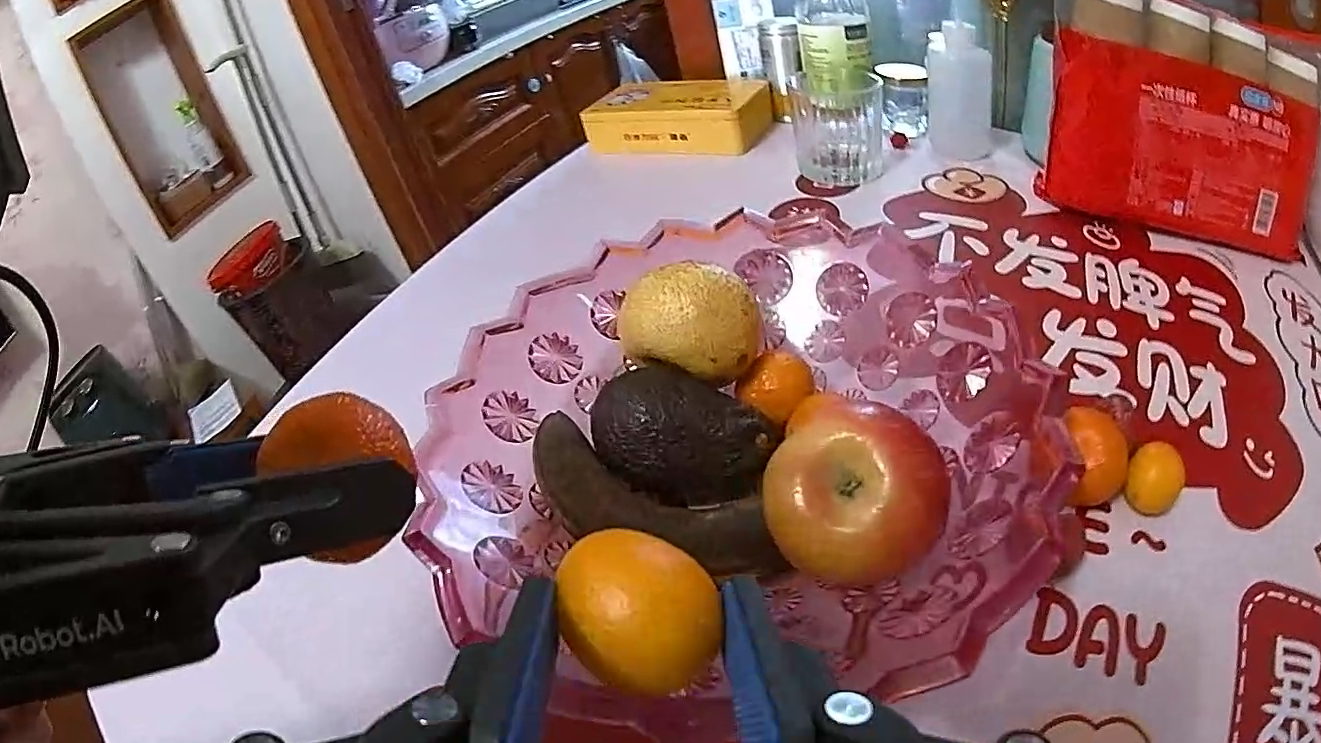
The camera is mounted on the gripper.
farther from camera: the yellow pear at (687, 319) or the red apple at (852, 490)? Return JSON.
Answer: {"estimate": "yellow pear"}
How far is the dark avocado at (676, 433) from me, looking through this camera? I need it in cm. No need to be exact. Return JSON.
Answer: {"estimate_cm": 26}
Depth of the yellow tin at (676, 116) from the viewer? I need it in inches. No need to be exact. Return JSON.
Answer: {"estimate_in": 22}
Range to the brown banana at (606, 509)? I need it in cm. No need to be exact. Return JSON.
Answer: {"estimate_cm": 25}
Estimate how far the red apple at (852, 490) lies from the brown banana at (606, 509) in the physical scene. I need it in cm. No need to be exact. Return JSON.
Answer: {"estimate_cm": 10}
